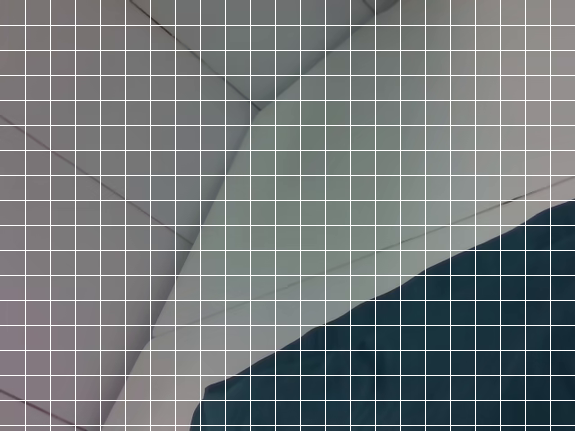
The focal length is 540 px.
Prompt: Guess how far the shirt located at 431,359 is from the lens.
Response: 0.399 m

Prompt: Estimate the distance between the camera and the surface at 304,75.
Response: 1.142 m

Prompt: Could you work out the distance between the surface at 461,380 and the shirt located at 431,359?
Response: 0.035 m

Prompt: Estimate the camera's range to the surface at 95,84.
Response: 1.026 m

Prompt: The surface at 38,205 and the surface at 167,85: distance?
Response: 0.364 m

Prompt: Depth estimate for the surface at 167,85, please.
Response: 1.121 m

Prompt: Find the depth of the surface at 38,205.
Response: 0.915 m

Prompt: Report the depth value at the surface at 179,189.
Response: 1.082 m

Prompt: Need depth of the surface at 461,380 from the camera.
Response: 0.368 m

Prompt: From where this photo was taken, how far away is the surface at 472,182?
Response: 0.486 m

